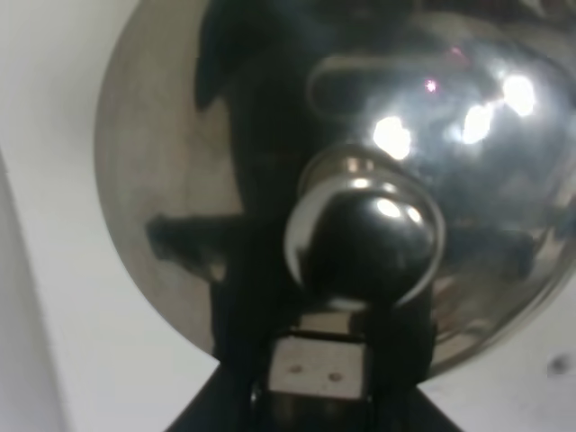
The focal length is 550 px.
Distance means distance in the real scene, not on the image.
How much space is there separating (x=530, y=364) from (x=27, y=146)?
26.8cm

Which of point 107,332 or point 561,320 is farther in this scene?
point 107,332

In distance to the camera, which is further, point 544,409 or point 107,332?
point 107,332

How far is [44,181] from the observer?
0.988ft

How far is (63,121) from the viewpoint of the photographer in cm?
28.0

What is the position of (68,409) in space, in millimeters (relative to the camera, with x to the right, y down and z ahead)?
(-150, 136, 383)

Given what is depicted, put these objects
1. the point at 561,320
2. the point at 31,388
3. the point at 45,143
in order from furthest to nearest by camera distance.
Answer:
the point at 31,388, the point at 45,143, the point at 561,320

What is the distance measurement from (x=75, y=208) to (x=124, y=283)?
1.92 inches

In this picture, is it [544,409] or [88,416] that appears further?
[88,416]

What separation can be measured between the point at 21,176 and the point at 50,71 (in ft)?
0.23

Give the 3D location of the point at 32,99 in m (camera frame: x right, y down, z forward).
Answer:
(-0.131, -0.059, 0.286)

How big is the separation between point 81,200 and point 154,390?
0.12 meters

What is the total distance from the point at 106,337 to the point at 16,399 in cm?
14.2

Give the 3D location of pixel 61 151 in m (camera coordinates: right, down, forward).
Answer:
(-0.117, -0.032, 0.287)

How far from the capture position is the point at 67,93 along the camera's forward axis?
0.896 feet

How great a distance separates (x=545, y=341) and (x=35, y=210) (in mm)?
268

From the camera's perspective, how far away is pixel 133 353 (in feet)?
1.06

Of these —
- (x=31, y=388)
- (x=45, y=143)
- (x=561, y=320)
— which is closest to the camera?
(x=561, y=320)

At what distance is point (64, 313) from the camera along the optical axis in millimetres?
342

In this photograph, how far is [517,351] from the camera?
0.22 meters

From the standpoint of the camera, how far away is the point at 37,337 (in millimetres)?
369

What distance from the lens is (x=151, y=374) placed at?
1.055 feet

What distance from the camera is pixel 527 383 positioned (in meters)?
0.22
